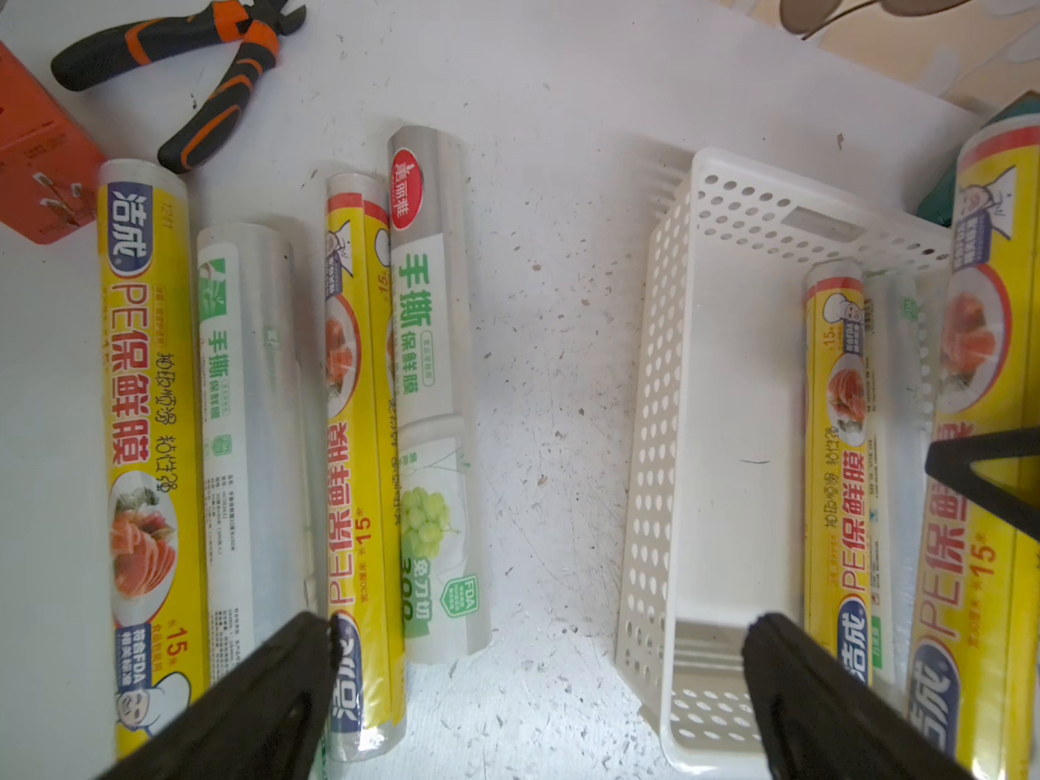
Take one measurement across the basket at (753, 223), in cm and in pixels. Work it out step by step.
True size ≈ 33.7 cm
Edges: (641, 701), (824, 185)
Apparent size = √((824 - 641)² + (701 - 185)²) = 547 px
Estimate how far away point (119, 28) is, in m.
0.28
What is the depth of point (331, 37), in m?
0.33
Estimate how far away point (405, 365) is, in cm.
25.6
